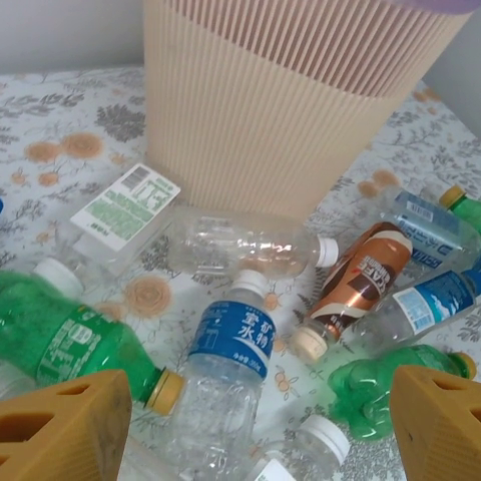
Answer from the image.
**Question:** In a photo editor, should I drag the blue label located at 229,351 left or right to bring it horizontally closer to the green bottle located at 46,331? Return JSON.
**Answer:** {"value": "left"}

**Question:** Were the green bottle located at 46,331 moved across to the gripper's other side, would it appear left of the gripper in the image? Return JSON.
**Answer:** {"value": "no"}

